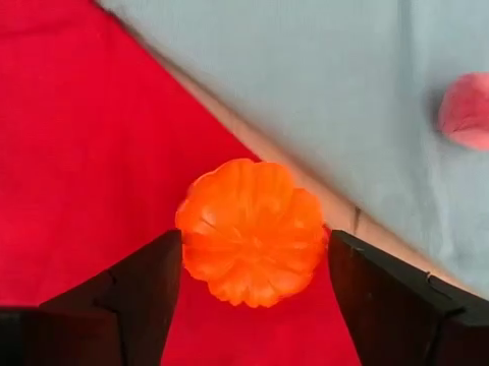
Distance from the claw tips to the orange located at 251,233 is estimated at 0.3 inches.
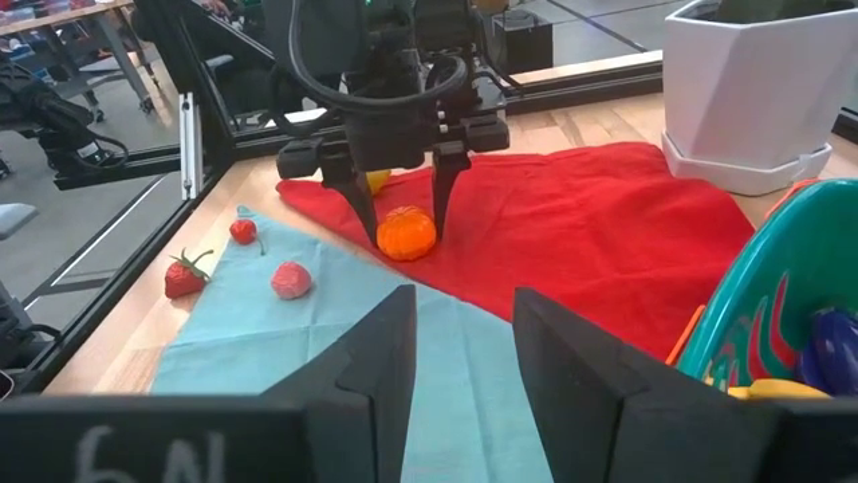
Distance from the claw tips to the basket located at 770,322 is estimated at 8.2 inches.
